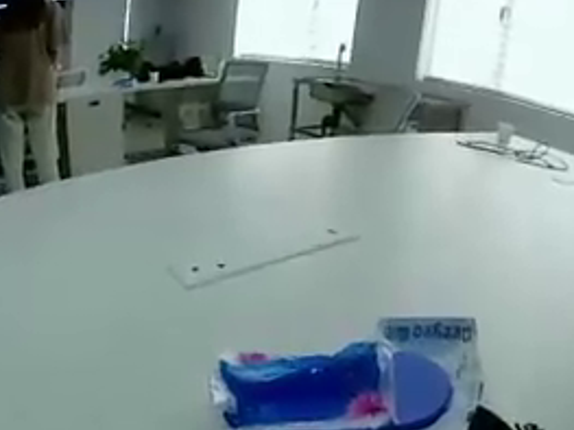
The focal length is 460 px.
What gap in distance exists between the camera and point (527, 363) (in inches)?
16.21

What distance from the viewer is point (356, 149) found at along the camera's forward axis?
1303mm

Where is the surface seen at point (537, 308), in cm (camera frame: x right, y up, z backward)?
(32.0, -11.2, -51.7)

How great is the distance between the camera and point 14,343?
0.424 meters

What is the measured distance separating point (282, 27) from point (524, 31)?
91.44 inches

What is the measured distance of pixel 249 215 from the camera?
2.530 ft

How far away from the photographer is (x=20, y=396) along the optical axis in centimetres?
35.1

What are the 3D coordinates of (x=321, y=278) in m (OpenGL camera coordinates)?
(0.044, -0.079, -0.573)

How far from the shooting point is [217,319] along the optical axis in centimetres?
47.7

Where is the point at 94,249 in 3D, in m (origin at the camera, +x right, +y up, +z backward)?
(-0.284, -0.039, -0.636)

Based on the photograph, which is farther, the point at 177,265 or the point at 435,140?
the point at 435,140

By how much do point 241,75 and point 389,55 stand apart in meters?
1.080

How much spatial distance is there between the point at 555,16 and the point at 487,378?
8.498 ft

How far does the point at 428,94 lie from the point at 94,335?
2844 millimetres

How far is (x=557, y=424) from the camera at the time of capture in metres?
0.325

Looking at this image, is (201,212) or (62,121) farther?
(62,121)

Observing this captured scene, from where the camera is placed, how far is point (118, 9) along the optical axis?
5.415m

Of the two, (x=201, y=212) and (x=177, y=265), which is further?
(x=201, y=212)

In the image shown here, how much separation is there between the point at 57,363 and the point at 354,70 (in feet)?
10.903

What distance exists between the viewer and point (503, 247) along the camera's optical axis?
704mm

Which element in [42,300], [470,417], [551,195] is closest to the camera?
[470,417]

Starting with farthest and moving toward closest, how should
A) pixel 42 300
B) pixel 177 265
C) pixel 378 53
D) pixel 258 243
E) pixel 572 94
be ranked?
pixel 378 53
pixel 572 94
pixel 258 243
pixel 177 265
pixel 42 300

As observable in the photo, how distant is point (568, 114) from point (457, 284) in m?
2.212
